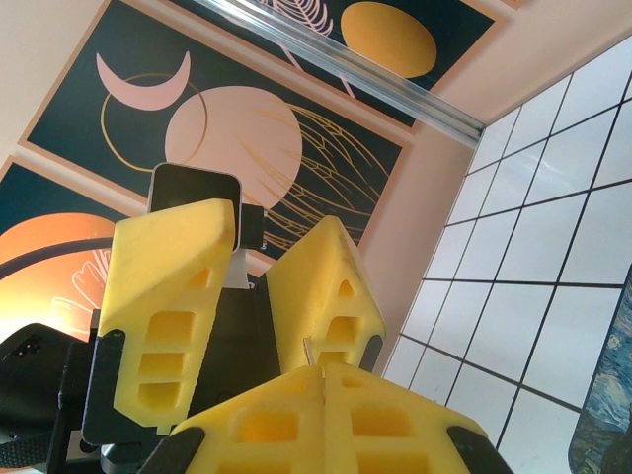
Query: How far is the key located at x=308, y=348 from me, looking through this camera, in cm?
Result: 11.5
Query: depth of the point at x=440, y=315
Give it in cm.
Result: 54.6
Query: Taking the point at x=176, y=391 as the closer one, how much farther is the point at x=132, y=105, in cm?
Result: 59.1
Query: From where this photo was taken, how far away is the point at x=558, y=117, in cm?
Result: 48.8
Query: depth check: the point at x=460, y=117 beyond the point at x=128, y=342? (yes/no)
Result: yes
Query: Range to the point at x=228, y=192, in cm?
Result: 19.7
